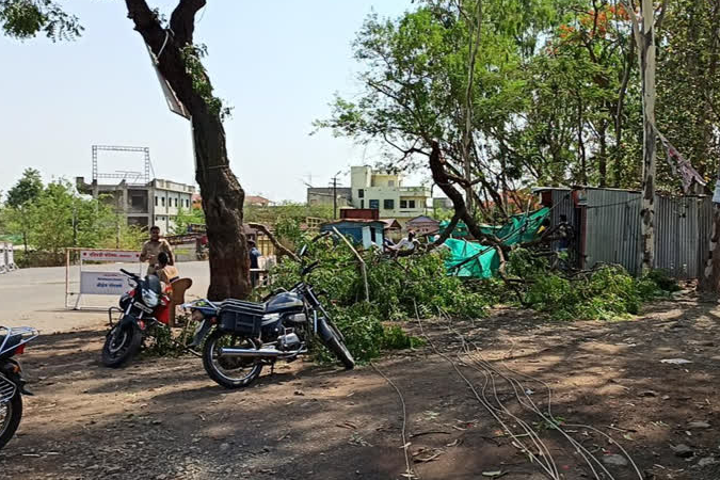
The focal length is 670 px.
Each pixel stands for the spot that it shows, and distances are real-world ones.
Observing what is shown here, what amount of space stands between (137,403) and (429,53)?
880 inches

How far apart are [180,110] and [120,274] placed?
13.5 feet

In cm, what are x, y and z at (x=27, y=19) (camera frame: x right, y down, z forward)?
(-565, -374, 1159)

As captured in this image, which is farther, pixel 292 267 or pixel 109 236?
pixel 109 236

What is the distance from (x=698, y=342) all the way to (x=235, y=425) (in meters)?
6.09

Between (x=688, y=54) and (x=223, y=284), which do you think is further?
(x=688, y=54)

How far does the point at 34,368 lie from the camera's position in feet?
26.2

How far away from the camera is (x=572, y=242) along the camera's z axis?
16.3m

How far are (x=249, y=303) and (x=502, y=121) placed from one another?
21.6m

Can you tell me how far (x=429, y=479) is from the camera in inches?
162

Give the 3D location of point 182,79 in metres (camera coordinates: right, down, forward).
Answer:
(-2.88, -2.61, 11.00)

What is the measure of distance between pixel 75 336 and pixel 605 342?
7763 mm

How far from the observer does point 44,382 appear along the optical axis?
7.26m

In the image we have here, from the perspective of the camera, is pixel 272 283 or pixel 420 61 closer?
pixel 272 283

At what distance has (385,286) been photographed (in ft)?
37.0

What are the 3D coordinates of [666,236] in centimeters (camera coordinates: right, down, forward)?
(743, -9, 1607)

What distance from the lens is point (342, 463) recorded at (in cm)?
445

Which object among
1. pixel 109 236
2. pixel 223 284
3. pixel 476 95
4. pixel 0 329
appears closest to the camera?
pixel 0 329

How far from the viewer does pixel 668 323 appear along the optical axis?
10.1 m

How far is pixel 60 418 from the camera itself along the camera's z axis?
574 cm

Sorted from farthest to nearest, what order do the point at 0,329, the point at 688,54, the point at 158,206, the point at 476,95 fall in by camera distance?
the point at 158,206 → the point at 476,95 → the point at 688,54 → the point at 0,329

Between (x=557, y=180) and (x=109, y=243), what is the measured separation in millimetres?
26789

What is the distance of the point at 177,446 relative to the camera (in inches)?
194
